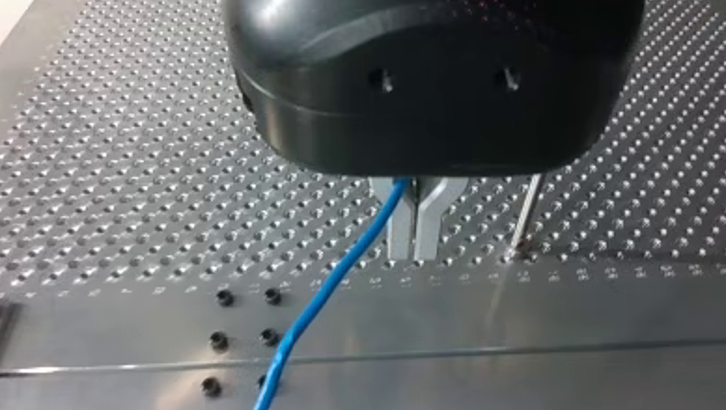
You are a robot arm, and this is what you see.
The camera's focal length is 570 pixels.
Q1. In terms of distance to the camera, which is greater: point (292, 226) or point (8, 399)?
A1. point (292, 226)

Q2. Of the two, point (55, 185) and point (286, 282), which one is farther back?
A2. point (55, 185)

Q3. what depth is point (144, 289) at
A3. 367 mm

Q4. What distance separates point (277, 205) from the camera?
A4. 426 mm

Q5. the depth at point (254, 269)?
A5. 380 mm

